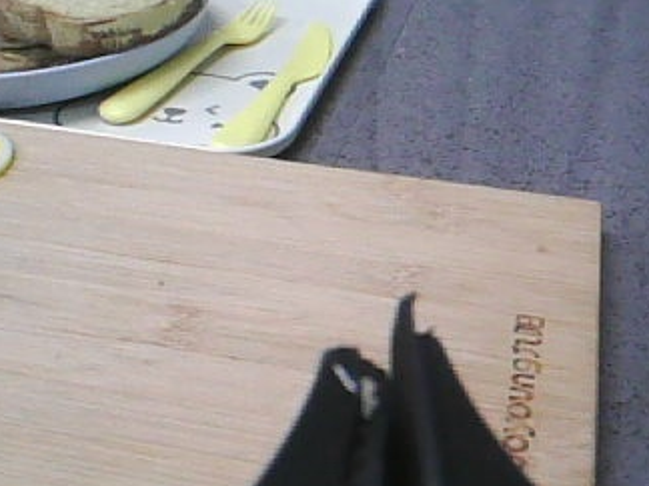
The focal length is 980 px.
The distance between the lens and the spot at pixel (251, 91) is 52.8 cm.
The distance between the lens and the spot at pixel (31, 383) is 32.9 cm.
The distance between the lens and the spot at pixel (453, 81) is 54.7 cm.
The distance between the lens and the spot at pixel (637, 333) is 37.2 cm.
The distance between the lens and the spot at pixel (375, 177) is 43.0 cm.
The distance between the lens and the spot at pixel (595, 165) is 47.2 cm.
